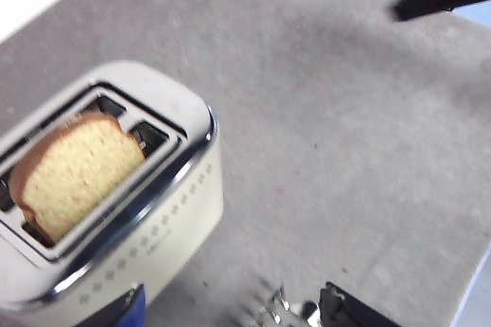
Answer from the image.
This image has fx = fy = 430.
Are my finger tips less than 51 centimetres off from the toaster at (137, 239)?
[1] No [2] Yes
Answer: [2] Yes
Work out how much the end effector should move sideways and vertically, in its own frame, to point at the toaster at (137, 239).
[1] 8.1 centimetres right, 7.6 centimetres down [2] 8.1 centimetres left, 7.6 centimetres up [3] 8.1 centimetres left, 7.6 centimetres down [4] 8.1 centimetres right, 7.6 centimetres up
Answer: [3] 8.1 centimetres left, 7.6 centimetres down
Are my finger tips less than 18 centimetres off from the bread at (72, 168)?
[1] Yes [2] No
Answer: [2] No
